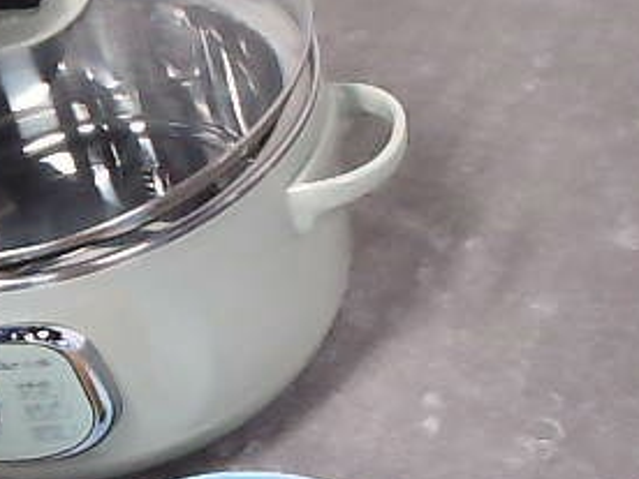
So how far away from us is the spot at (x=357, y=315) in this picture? 20.1 inches
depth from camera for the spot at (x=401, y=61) 26.3 inches
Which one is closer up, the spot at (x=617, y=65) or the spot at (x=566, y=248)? the spot at (x=566, y=248)
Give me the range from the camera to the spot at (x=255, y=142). 15.4 inches
